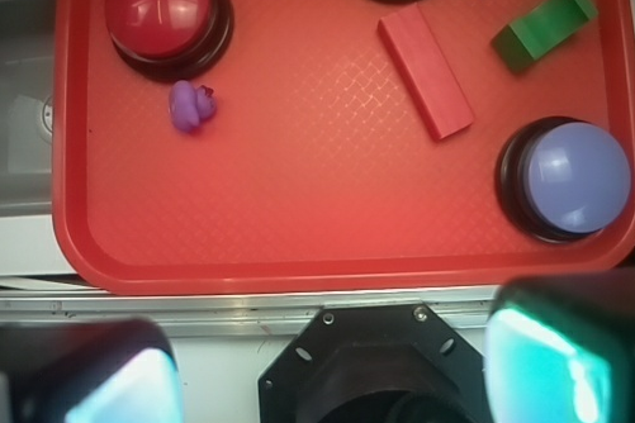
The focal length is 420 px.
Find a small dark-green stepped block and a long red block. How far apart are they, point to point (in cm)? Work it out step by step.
Small dark-green stepped block: at (545, 27), depth: about 28.0 cm
Long red block: at (425, 71), depth: about 28.6 cm
Offset in the image plane: about 8.8 cm
Depth offset = 28.6 - 28.0 = 0.6 cm
Distance = sqrt(offset in the image plane^2 + depth offset^2) = sqrt(8.8^2 + 0.6^2) = 8.8 cm
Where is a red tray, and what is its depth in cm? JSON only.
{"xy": [309, 189], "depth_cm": 29.5}
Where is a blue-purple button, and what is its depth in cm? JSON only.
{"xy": [577, 175], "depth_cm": 26.1}
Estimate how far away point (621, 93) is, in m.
0.29
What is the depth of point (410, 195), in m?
0.30
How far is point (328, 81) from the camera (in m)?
0.30
